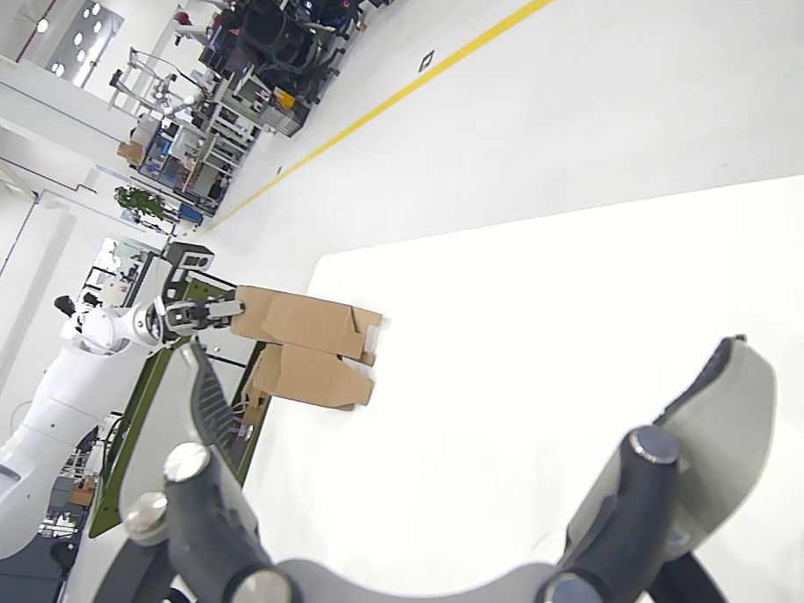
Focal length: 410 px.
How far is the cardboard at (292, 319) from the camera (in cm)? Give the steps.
True span ~ 19.4 cm
Opposite edges: (244, 309), (367, 337)
Apparent span = sqrt((367 - 244)**2 + (337 - 309)**2) = 126 px
Depth = focal length * true span / apparent span = 410 * 19.4 / 126 = 63.1 cm
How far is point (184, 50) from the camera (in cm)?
511.3
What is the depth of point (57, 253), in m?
5.234
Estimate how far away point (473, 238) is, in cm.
52.4
